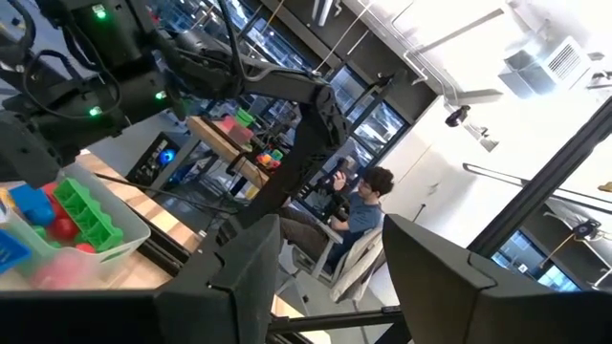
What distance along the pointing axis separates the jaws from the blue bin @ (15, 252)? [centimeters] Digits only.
19.5
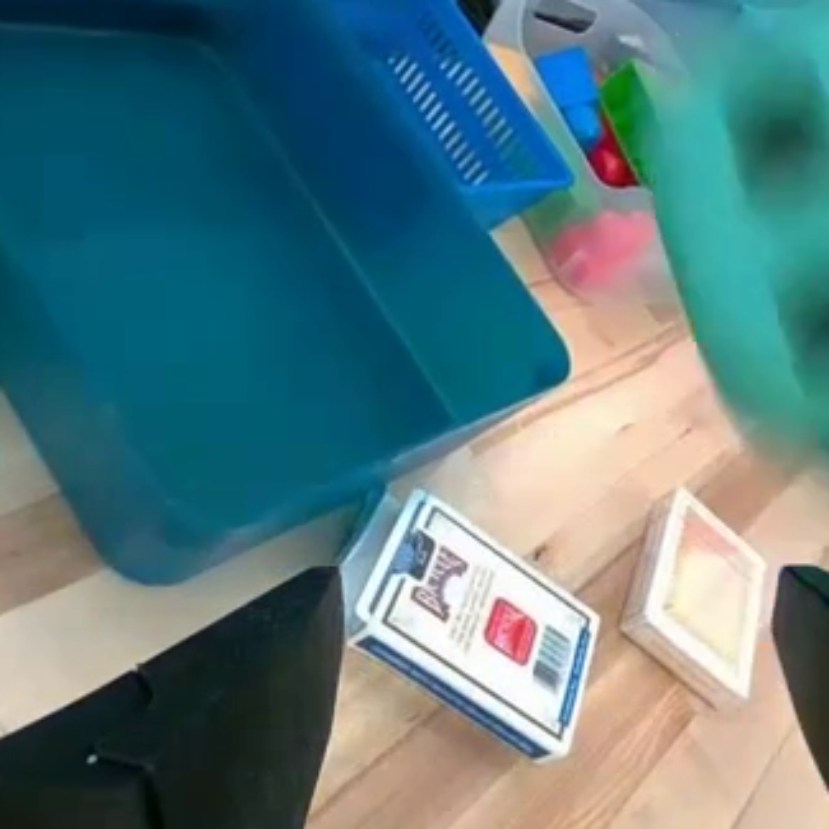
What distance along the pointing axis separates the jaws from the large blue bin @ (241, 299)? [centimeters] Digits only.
24.5
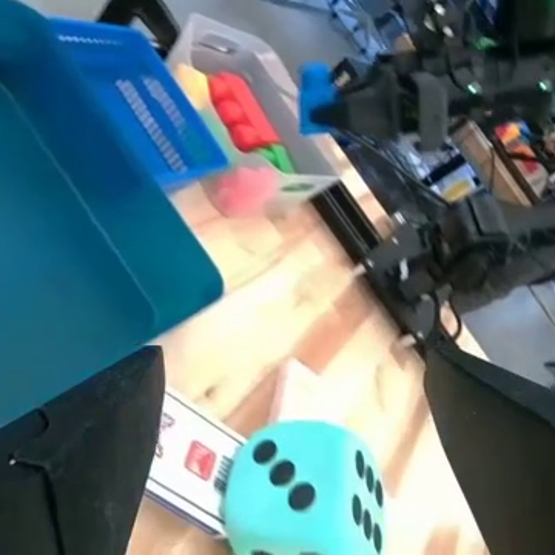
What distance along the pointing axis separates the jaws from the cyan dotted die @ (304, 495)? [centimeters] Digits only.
13.0
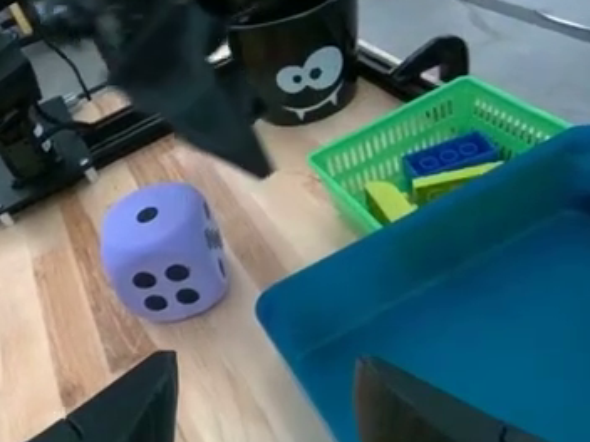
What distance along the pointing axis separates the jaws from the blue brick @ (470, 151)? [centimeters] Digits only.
33.9
